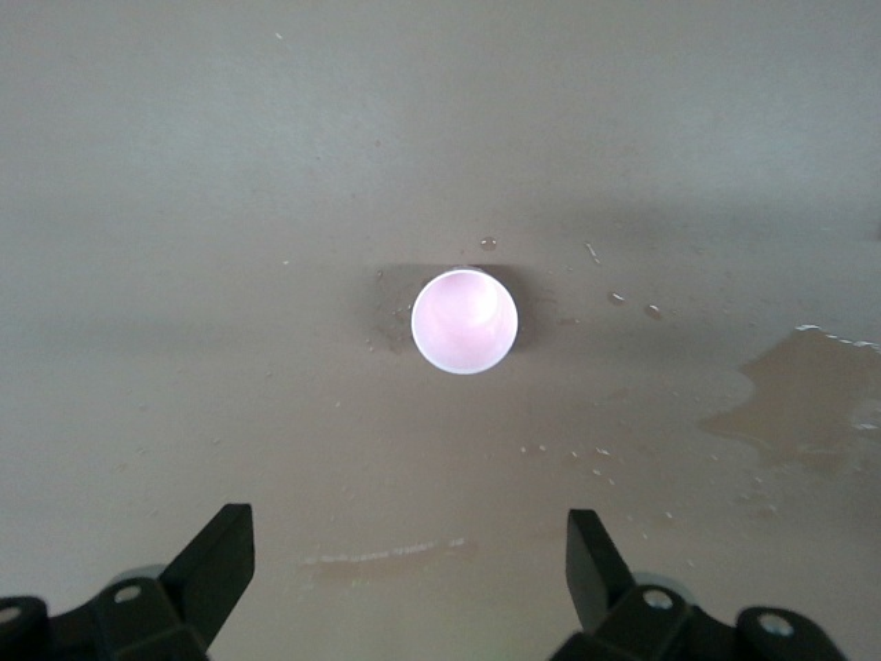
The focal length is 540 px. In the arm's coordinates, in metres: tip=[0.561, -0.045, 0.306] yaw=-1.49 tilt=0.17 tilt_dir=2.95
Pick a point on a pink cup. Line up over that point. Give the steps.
Pink cup: pixel (463, 322)
Where the gripper would land: (447, 325)
Error right in the image ≈ 0.013 m
Error up in the image ≈ 0.001 m
Image right, in the arm's axes = (cos(yaw), sin(yaw)) = (cos(-1.49), sin(-1.49)) = (0.081, -0.997)
Image up, in the arm's axes = (-sin(yaw), cos(yaw)) = (0.997, 0.081)
Move = error right * image right + error up * image up = 0.013 * (0.081, -0.997) + 0.001 * (0.997, 0.081) = (0.002, -0.013) m
Goal = tip + move = (0.561, -0.045) + (0.002, -0.013) = (0.563, -0.058) m
Distance to move = sqrt(0.002^2 + (-0.013)^2) = 0.013 m
Lined up to begin with (within 0.02 m)? 0.013 < 0.02, so yes
